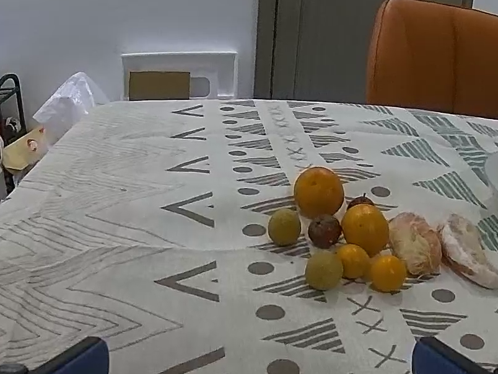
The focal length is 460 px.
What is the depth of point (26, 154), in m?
1.617
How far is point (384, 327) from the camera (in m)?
0.288
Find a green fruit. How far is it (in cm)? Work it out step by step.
Position in the image: (323, 271)
Opposite edges: (323, 250), (323, 289)
Apparent size = 289 - 250 = 39 px
Physical size ≈ 2.7 cm
Distance from the camera = focal length · physical size / apparent size = 460 · 2.7 / 39 = 31.8 cm
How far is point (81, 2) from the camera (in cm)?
157.5
